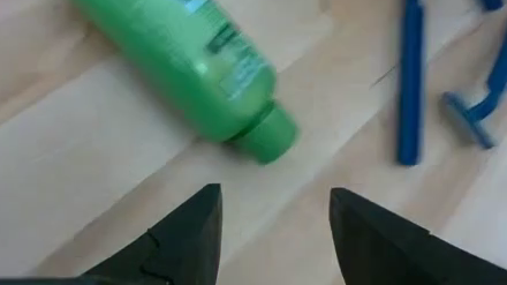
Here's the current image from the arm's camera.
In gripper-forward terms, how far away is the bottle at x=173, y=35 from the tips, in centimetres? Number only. 2.7
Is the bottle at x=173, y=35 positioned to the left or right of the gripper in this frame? left
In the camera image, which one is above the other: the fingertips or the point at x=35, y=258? the fingertips
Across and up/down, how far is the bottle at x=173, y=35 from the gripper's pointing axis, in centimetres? left 3.2; up 4.5
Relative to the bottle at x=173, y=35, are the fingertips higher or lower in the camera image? lower
